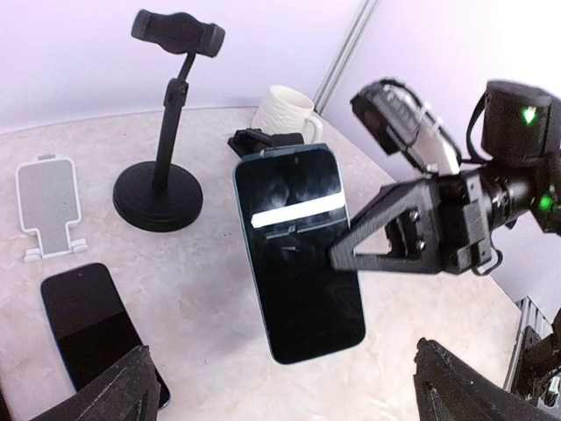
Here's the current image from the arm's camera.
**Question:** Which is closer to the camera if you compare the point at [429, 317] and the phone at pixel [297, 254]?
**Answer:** the phone at pixel [297, 254]

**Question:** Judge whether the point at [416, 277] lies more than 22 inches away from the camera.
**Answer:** no

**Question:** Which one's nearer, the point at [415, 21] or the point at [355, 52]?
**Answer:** the point at [415, 21]

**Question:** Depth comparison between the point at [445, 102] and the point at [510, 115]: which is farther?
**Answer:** the point at [445, 102]

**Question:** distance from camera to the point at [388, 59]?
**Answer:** 26.1 inches

